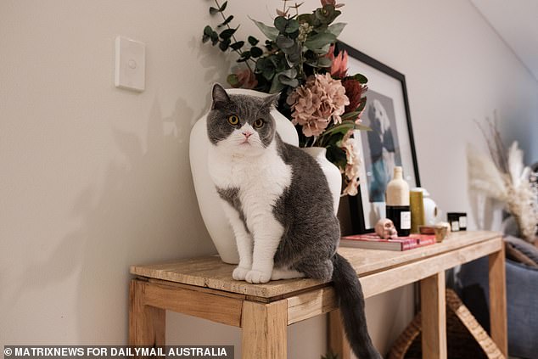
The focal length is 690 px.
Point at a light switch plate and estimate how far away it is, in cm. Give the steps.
Location: (130, 64)
Edge pixels: (127, 38), (132, 89)
Apparent size = √((132 - 127)² + (89 - 38)²) = 51 px
Physical size ≈ 13.3 cm
Depth = focal length · physical size / apparent size = 690 · 13.3 / 51 = 179.9 cm
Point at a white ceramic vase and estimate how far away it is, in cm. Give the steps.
Location: (208, 187)
Edge pixels: (216, 249), (247, 90)
Apparent size = √((247 - 216)² + (249 - 90)²) = 162 px
Physical size ≈ 42.5 cm
Depth = focal length · physical size / apparent size = 690 · 42.5 / 162 = 181.0 cm
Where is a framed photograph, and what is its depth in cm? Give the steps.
Location: (381, 137)
Edge pixels: (371, 231), (381, 63)
Apparent size = √((381 - 371)² + (231 - 63)²) = 168 px
Physical size ≈ 64.8 cm
Depth = focal length · physical size / apparent size = 690 · 64.8 / 168 = 266.1 cm
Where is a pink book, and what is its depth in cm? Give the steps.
Location: (387, 243)
Edge pixels: (340, 242), (434, 242)
Apparent size = 434 - 340 = 94 px
Physical size ≈ 30.2 cm
Depth = focal length · physical size / apparent size = 690 · 30.2 / 94 = 221.7 cm
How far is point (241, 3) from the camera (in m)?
2.106
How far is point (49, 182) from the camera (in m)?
1.674
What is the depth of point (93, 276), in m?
1.751
